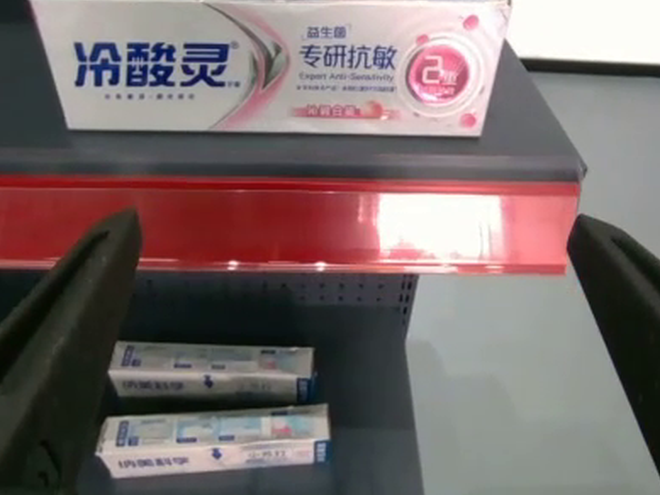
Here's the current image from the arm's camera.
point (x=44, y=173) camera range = 10 inches
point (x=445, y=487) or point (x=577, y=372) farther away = point (x=577, y=372)
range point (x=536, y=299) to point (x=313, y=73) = 70 inches
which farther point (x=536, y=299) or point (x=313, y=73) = point (x=536, y=299)
